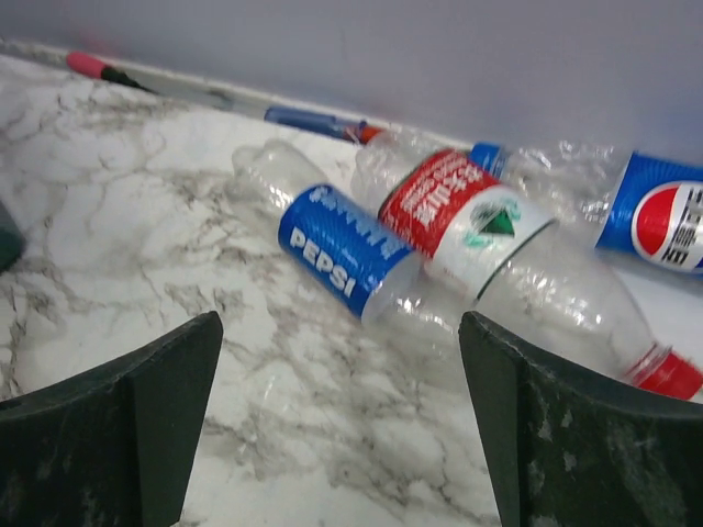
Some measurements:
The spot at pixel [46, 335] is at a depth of 32.9 cm.
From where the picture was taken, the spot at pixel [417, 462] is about 24.6 cm away.
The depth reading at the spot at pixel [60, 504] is 7.1 cm.
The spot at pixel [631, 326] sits 21.2 cm from the camera.
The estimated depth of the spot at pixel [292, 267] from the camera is 31.3 cm.
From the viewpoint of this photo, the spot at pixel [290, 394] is 27.6 cm away.
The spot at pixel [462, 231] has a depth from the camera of 24.2 cm.
